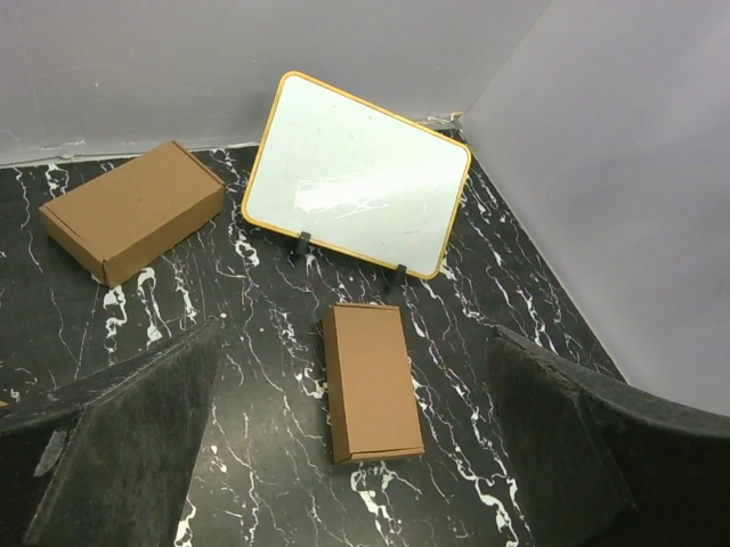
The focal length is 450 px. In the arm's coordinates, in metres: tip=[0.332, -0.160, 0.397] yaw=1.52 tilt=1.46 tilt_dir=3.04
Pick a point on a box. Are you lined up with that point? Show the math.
Box: pixel (118, 221)
Going straight down, the gripper lands at: (197, 485)
Error right in the picture ≈ -0.142 m
Error up in the picture ≈ 0.250 m
Picture right, in the arm's axes = (cos(yaw), sin(yaw)) = (cos(1.52), sin(1.52)) = (0.051, 0.999)
Picture up, in the arm's axes = (-sin(yaw), cos(yaw)) = (-0.999, 0.051)
Move = error right · picture right + error up · picture up = -0.142 · (0.051, 0.999) + 0.250 · (-0.999, 0.051) = (-0.257, -0.129) m
Goal = tip + move = (0.332, -0.160) + (-0.257, -0.129) = (0.075, -0.289) m
Length of the move = √((-0.257)² + (-0.129)²) = 0.288 m
Lined up (within 0.02 m)? 0.288 ≥ 0.02, so no
